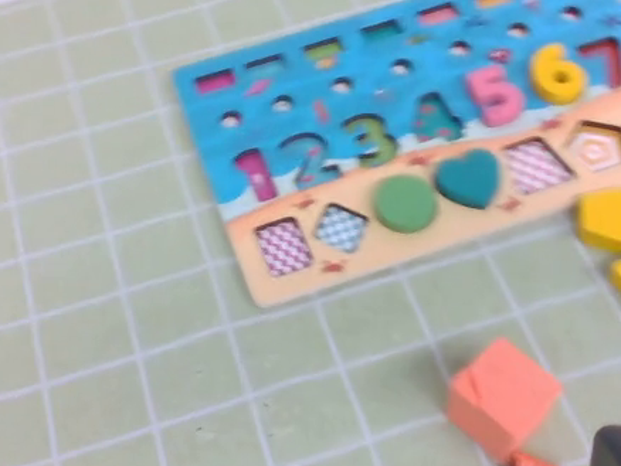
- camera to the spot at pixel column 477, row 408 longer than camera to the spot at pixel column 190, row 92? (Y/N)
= N
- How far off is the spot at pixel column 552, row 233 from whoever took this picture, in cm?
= 45.9
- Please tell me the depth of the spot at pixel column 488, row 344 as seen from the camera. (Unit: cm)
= 42.6
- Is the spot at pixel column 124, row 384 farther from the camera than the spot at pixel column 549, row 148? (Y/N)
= N
